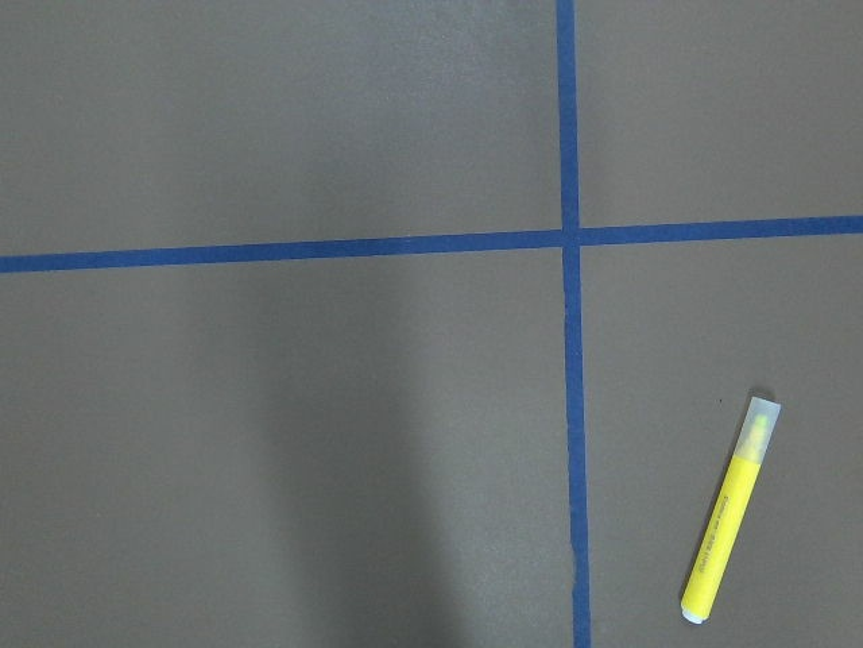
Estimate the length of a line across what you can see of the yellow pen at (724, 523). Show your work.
Actual size ≈ 13.3 cm
Edges: (690, 621), (767, 401)
Size in the image = √((767 − 690)² + (621 − 401)²) = 233 px
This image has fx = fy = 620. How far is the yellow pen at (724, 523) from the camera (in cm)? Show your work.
Distance = focal length × actual size ÷ size in the image = 620 × 13.3 ÷ 233 = 35.4 cm
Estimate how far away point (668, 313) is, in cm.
35.8
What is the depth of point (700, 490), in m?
0.361
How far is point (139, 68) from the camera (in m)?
0.369
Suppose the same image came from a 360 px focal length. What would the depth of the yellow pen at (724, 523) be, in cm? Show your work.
Distance = focal length × actual size ÷ size in the image = 360 × 13.3 ÷ 233 = 20.5 cm
